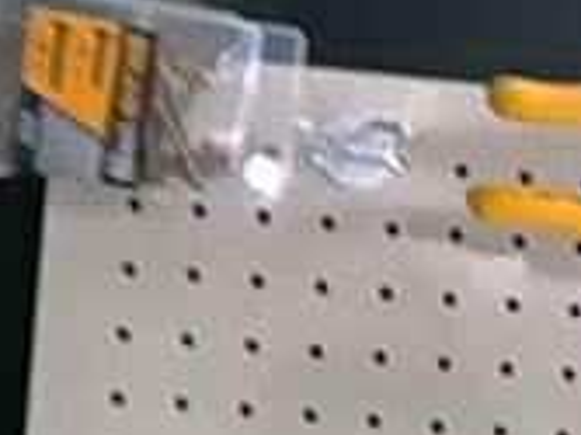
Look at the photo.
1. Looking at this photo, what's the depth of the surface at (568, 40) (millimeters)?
It's 366 mm away.
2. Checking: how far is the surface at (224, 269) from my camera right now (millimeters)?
I'd estimate 343 mm.
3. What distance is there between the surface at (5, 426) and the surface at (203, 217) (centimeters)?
13.8 cm or so.
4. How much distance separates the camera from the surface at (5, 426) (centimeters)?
Looks like 35.3 cm.
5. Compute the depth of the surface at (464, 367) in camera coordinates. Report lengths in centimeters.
About 33.8 cm.
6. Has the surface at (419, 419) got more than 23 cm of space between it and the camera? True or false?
True
